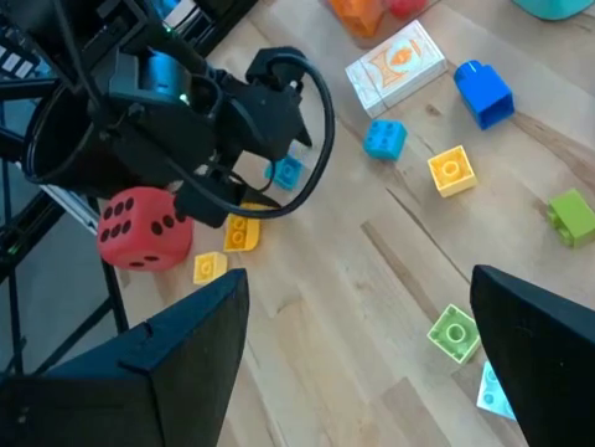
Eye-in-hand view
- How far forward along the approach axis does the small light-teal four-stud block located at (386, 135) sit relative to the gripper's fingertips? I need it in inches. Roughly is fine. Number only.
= 12
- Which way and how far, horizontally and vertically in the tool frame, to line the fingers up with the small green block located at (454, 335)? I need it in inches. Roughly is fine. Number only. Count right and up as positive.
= [3, -5]
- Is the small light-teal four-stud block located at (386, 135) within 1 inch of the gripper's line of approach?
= no
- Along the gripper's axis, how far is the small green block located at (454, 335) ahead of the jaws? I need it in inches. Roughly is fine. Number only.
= 6
